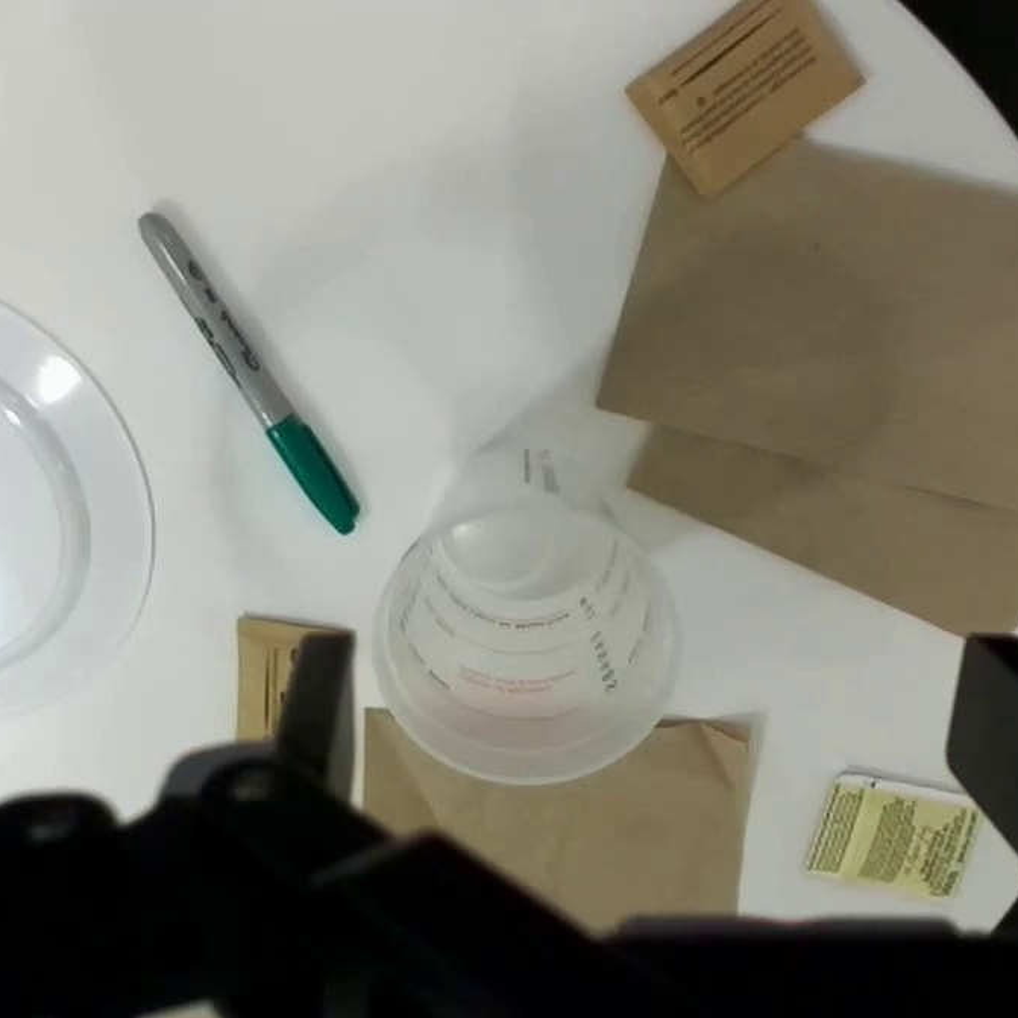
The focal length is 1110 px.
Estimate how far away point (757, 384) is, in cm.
40.5
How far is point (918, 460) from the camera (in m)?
0.412
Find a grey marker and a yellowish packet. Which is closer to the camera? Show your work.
Grey marker: pixel (220, 333), depth ≈ 40.2 cm
Yellowish packet: pixel (894, 833), depth ≈ 47.1 cm
Compare the depths: 40.2 < 47.1
Closer: grey marker
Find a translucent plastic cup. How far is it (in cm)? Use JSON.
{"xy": [525, 654], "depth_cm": 40.4}
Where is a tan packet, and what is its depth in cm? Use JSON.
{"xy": [748, 93], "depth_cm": 36.8}
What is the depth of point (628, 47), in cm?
36.8
